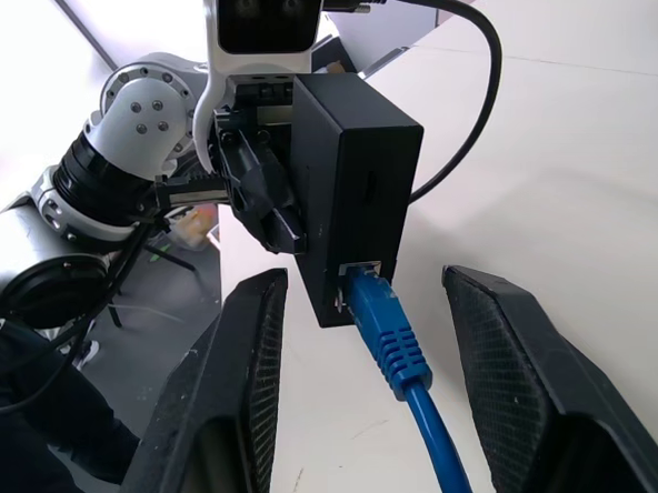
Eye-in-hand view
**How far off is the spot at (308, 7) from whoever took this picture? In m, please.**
0.160 metres

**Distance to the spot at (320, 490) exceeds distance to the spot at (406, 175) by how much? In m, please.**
0.109 metres

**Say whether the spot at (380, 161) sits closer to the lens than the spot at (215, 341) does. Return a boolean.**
false

